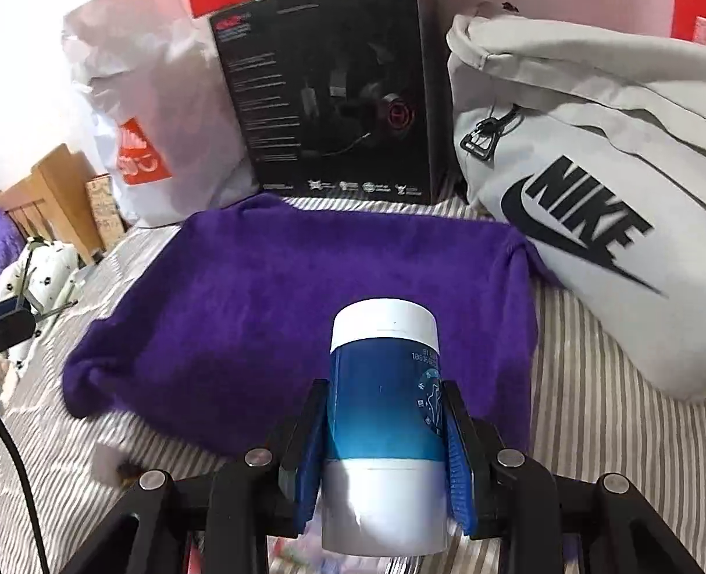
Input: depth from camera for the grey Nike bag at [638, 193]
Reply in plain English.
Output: Close to 5.9in.
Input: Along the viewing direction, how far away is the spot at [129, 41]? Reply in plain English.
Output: Roughly 9.4in.
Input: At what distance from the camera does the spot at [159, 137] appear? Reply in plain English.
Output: The spot at [159, 137] sits about 12.0in away.
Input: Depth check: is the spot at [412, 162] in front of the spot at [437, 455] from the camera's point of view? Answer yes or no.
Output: no
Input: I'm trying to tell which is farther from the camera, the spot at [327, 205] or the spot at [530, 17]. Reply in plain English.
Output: The spot at [327, 205] is the farther one.
